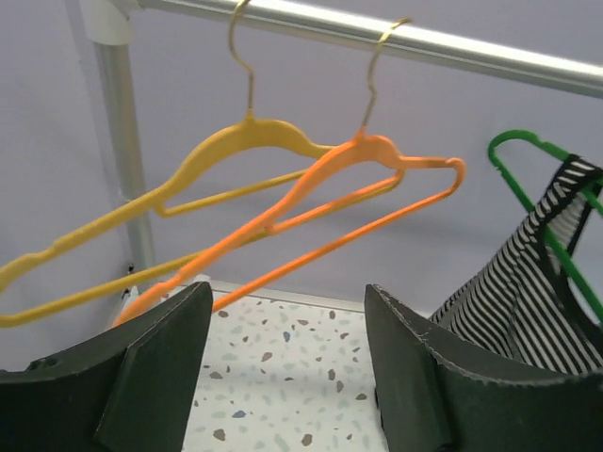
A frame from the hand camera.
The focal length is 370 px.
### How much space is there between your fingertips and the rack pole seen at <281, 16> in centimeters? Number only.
16

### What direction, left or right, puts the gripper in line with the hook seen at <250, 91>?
left

